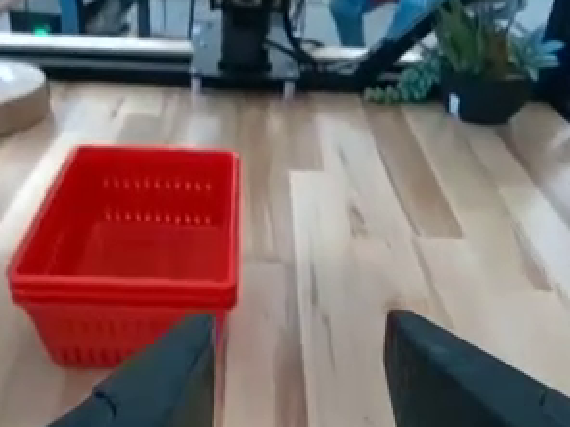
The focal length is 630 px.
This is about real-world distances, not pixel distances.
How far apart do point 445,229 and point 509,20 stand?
26.2cm

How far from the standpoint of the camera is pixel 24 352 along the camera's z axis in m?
0.344

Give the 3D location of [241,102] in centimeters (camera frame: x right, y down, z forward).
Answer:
(-4.8, -12.0, 68.1)

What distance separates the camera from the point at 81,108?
0.639 m

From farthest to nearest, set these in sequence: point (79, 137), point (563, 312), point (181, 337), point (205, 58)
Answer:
point (205, 58), point (79, 137), point (563, 312), point (181, 337)

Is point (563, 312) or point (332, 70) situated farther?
point (332, 70)

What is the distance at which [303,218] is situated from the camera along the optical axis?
48.6 cm

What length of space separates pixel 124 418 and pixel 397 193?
1.571ft

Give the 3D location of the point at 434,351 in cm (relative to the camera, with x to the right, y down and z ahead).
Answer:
(2.1, 1.9, 8.8)

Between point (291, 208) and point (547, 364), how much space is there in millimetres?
217

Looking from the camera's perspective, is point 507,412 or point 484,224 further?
point 484,224

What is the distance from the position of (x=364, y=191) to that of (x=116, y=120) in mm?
264

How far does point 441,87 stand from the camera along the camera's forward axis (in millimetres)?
678

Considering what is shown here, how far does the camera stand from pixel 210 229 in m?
0.443

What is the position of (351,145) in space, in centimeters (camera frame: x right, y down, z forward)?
(6.3, -6.5, 60.6)

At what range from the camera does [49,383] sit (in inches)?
12.82

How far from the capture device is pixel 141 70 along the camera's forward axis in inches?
27.77

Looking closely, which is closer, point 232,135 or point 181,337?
point 181,337

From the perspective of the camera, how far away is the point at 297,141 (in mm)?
603

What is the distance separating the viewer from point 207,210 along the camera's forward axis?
44.0 centimetres

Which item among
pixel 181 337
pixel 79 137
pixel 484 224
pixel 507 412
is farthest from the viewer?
pixel 79 137

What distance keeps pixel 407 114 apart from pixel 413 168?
126 millimetres

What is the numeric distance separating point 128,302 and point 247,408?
0.085 m
